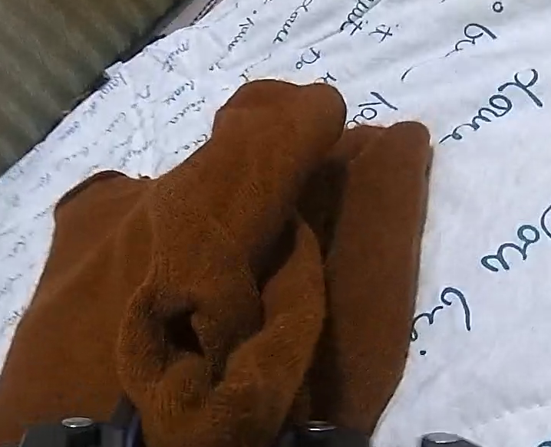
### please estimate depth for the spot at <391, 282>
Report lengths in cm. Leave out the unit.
17.8

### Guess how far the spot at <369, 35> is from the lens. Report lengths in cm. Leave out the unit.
32.7

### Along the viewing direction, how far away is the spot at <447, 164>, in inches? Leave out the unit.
8.3

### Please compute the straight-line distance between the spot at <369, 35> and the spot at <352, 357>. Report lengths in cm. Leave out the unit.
22.4

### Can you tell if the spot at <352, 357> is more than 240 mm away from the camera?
no

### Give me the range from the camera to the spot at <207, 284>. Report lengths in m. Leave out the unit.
0.140

